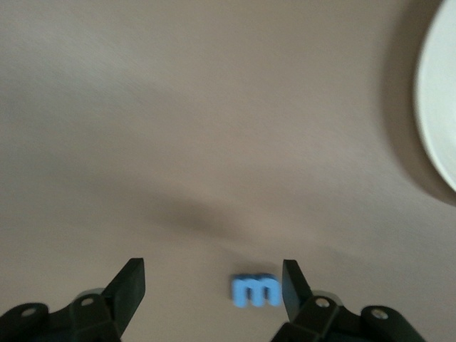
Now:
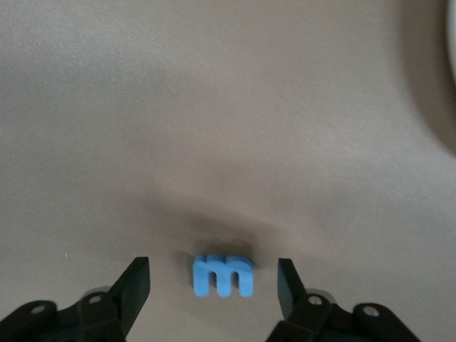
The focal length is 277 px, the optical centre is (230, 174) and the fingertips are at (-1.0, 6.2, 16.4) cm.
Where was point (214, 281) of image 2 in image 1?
[249, 294]
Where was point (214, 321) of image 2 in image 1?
[249, 327]
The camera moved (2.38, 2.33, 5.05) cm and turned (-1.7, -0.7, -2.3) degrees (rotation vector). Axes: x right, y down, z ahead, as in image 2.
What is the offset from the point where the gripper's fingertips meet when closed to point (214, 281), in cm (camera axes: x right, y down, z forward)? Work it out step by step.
In image 1: (249, 294)
Lens distortion: small
With the camera's turn undone = (249, 294) rotated by (1.7, 0.7, 2.3) degrees = (248, 285)
Parallax in x = 248 - 214 = 34 px
Pixels from centre = 248 - 230 = 18 px
Depth = (focal length × move right - pixels from centre × move ahead) / parallax = (277 × 2.38 - 18 × 5.05) / 34 = (659.26 - 90.9) / 34 = 568.36 / 34 = 16.7 cm
Right of the camera = (x - centre x) × depth / focal length = (214 - 230) × 16.7 / 277 = -1.0 cm
Down from the camera = (y - centre y) × depth / focal length = (281 - 174) × 16.7 / 277 = 6.5 cm
Offset = (right, down, depth) - fingertips = (-1.0, 6.5, 16.7) - (-1.0, 6.2, 16.4) = (0.0, 0.3, 0.3) cm
Is that point where the fingertips would close? yes
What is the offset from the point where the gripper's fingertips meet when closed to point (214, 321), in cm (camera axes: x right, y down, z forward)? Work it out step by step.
In image 1: (249, 327)
Lens distortion: small
With the camera's turn undone = (249, 327) rotated by (1.7, 0.7, 2.3) degrees = (246, 317)
Parallax in x = 246 - 214 = 32 px
Pixels from centre = 246 - 230 = 16 px
Depth = (focal length × move right - pixels from centre × move ahead) / parallax = (277 × 2.38 - 16 × 5.05) / 32 = (659.26 - 80.8) / 32 = 578.46 / 32 = 18.1 cm
Right of the camera = (x - centre x) × depth / focal length = (214 - 230) × 18.1 / 277 = -1.0 cm
Down from the camera = (y - centre y) × depth / focal length = (321 - 174) × 18.1 / 277 = 9.6 cm
Offset = (right, down, depth) - fingertips = (-1.0, 9.6, 18.1) - (-1.0, 6.2, 16.4) = (0.0, 3.4, 1.7) cm
Is that point where the fingertips would close? no
